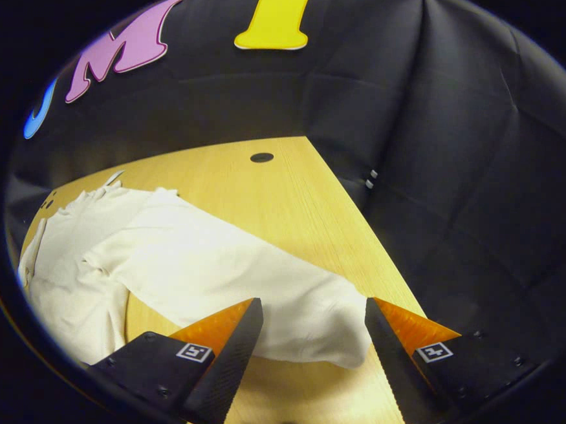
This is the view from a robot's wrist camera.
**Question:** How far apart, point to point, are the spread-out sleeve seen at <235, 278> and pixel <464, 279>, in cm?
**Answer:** 54.4

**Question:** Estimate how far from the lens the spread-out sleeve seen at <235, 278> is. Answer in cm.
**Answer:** 22.6

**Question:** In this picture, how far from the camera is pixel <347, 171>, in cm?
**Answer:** 67.3

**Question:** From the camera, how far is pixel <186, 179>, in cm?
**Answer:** 42.3

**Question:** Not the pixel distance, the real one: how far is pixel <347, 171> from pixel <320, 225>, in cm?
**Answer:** 44.9

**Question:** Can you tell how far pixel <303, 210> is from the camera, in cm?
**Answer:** 32.5

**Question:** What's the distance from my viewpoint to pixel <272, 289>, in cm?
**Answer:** 21.3

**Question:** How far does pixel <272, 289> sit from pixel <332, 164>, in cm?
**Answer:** 55.8

